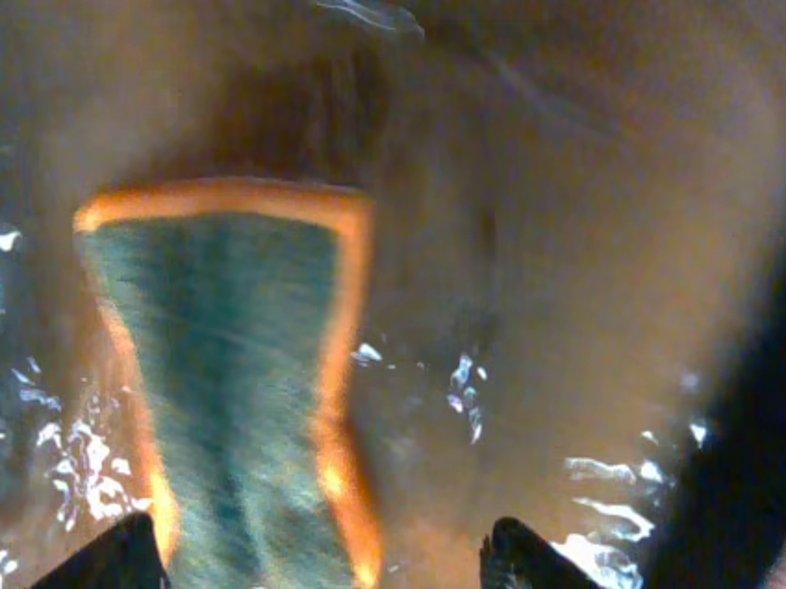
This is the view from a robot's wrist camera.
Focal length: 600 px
- Relative to my gripper, is the orange-edged green sponge on the left or the right?
= left
- Tell me the along-axis distance from the gripper's tips to the orange-edged green sponge. Answer in cm. Digits only.
= 3.1
- Looking at this wrist-camera photo, should the end effector go up or down to be pointed right at the orange-edged green sponge?
= up
